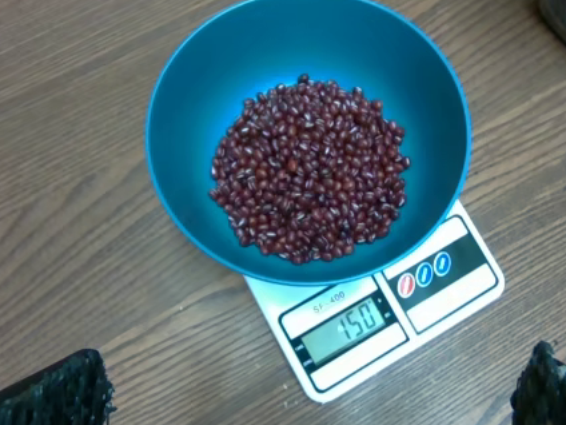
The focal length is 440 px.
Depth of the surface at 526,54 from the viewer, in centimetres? roughly 35 centimetres
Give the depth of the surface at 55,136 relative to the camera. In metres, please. roughly 0.35 metres
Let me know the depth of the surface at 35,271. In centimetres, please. roughly 32 centimetres
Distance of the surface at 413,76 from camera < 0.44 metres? yes
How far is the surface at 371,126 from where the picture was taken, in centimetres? roughly 28 centimetres
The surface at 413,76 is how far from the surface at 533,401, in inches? roughly 8 inches
